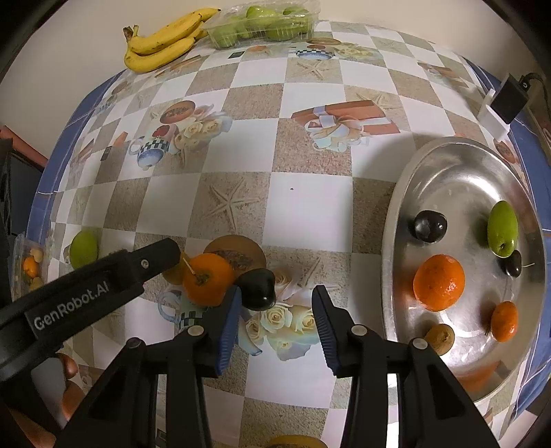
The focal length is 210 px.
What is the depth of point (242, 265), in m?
0.16
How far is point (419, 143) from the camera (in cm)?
15.6
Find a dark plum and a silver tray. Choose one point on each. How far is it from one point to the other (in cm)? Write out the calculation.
Dark plum: pixel (257, 287), depth ≈ 13.1 cm
Silver tray: pixel (406, 179), depth ≈ 11.9 cm
Difference in the image plane ≈ 12.3 cm
Depth difference = 13.1 − 11.9 = 1.2 cm
Distance = √(difference in the image plane² + depth difference²) = √(12.3² + 1.2²) = 12.4 cm
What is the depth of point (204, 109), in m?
0.20
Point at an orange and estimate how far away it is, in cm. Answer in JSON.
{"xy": [207, 279], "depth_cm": 12.8}
